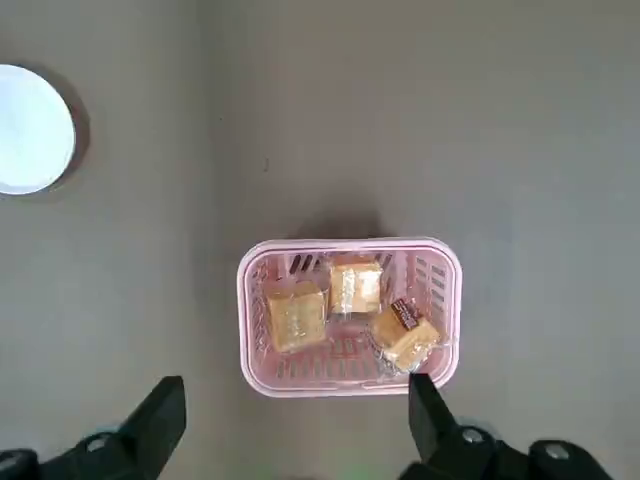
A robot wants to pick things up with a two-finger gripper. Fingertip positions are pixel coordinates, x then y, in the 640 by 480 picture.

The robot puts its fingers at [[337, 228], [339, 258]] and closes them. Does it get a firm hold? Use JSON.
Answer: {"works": true}

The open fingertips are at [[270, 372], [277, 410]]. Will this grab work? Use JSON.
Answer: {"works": false, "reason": "finger_hits_object"}

